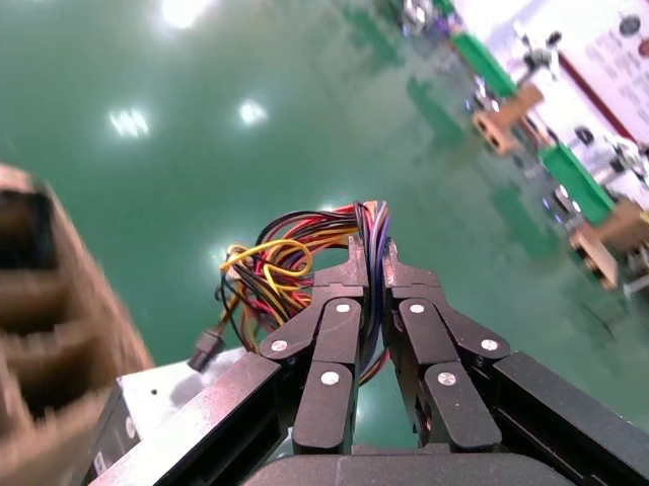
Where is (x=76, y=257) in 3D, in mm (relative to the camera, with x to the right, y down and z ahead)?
(-261, 16, 474)

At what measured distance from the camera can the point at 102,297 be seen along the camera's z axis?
462 mm

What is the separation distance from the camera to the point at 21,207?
464 mm

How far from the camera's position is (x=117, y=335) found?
456 mm

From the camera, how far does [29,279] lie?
0.451 metres

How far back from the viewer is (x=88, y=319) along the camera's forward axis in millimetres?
470

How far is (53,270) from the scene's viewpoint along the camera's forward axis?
47.7cm

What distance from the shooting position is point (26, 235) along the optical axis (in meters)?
0.472

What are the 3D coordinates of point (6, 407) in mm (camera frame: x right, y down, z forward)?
(-271, 141, 384)

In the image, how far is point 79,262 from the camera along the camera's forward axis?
0.473m

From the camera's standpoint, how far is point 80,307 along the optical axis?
1.555ft
